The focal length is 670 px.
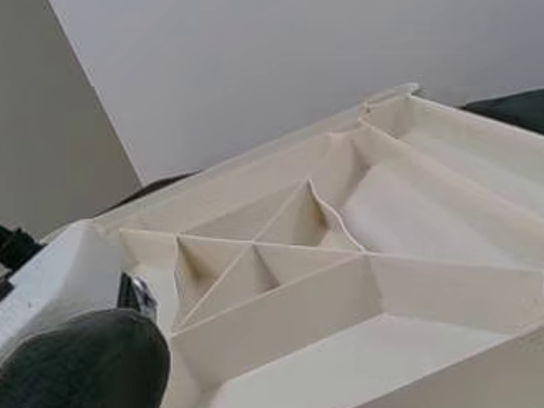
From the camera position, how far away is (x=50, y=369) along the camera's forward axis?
0.073m

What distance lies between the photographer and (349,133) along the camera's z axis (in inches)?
19.70

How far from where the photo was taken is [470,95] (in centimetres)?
61.9

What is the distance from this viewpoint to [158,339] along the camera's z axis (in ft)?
0.333
